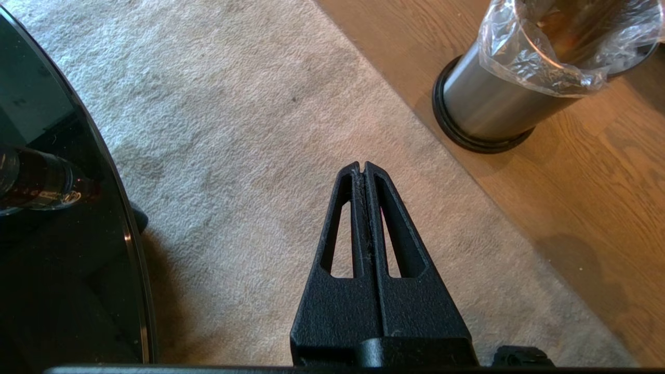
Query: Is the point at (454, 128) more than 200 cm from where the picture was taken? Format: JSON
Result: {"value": false}
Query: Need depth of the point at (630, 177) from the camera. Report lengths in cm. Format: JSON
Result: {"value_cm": 72.6}
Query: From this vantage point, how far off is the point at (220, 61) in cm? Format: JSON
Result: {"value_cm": 75.8}
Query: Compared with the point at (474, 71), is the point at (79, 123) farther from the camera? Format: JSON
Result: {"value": false}
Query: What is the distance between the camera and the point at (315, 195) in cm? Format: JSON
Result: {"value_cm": 70.8}
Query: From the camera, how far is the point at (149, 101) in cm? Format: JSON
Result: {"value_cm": 73.9}
